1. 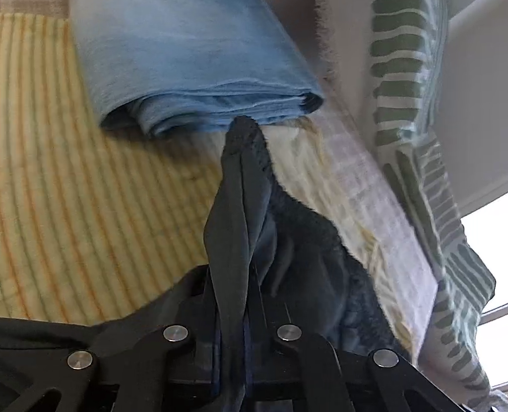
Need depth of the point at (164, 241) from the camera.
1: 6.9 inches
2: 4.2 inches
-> 1: 6.9 inches
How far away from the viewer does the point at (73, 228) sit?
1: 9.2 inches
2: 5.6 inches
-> 2: 5.6 inches
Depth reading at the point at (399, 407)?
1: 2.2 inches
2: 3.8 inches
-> 1: 2.2 inches
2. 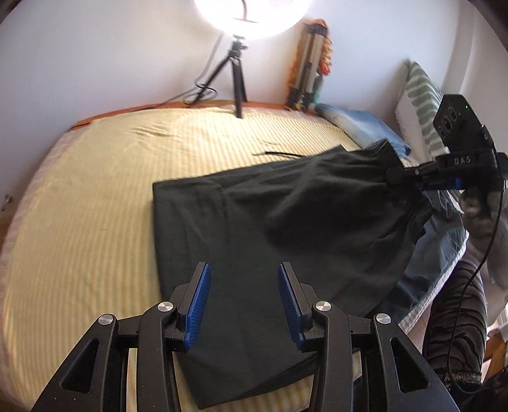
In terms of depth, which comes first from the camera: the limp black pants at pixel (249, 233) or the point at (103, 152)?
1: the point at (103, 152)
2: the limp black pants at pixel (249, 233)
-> 2: the limp black pants at pixel (249, 233)
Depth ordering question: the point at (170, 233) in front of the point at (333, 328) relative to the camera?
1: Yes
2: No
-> 2: No
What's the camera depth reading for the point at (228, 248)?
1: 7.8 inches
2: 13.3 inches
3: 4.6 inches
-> 1: 7.8 inches
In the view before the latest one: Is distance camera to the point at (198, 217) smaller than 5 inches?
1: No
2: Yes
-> 1: No
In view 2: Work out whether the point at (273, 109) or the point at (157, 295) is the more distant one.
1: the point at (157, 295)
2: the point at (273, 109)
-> 2: the point at (273, 109)
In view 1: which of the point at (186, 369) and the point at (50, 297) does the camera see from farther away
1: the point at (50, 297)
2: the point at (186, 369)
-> 1: the point at (50, 297)
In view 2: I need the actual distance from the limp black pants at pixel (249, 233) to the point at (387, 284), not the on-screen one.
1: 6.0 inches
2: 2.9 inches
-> 1: 6.0 inches
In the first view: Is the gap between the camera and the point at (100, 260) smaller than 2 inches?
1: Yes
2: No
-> 2: No
